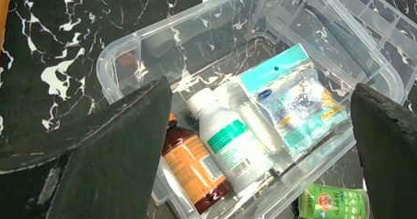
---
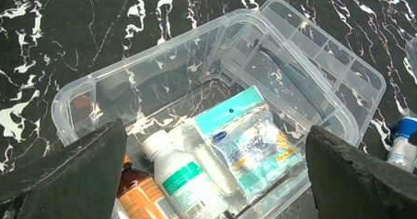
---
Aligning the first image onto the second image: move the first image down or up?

down

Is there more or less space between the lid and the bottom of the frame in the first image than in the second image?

more

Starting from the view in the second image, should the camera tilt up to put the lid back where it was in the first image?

no

